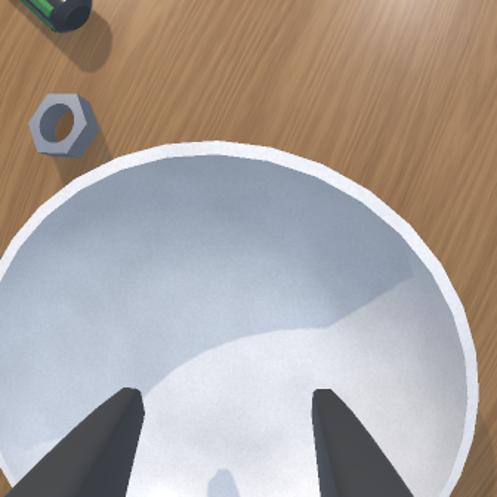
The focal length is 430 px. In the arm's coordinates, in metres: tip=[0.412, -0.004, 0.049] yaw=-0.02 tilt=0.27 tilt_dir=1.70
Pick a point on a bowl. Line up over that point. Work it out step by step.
Bowl: pixel (227, 335)
Going straight down, the gripper lands at: (236, 371)
Offset right in the image ≈ -0.002 m
Offset up in the image ≈ 0.012 m
Image right, in the arm's axes = (cos(yaw), sin(yaw)) = (cos(-0.02), sin(-0.02)) = (1.000, -0.020)
Image up, in the arm's axes = (-sin(yaw), cos(yaw)) = (0.020, 1.000)
Move = offset right · image right + offset up · image up = -0.002 · (1.000, -0.020) + 0.012 · (0.020, 1.000) = (-0.002, 0.012) m
Target = tip + move = (0.412, -0.004) + (-0.002, 0.012) = (0.410, 0.008) m
Length of the move = √((-0.002)² + 0.012²) = 0.012 m
Lined up to begin with (within 0.02 m)? 0.012 < 0.02, so yes
